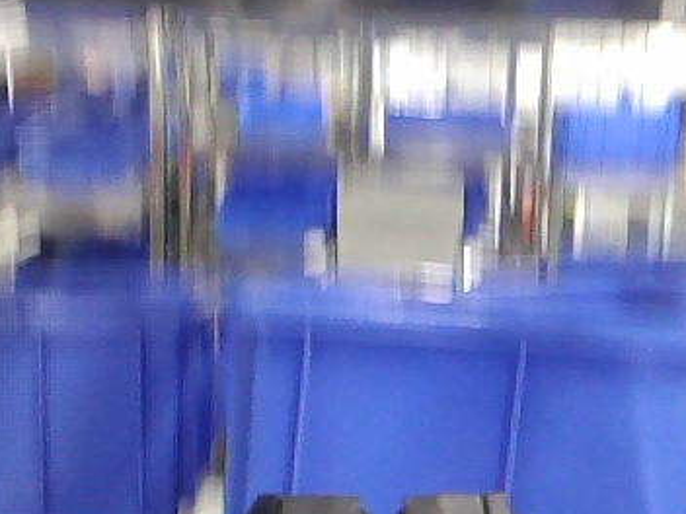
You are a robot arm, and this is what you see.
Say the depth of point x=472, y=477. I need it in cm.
45.6 centimetres
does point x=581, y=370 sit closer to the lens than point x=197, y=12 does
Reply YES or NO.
YES
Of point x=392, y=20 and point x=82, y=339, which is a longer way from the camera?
point x=392, y=20
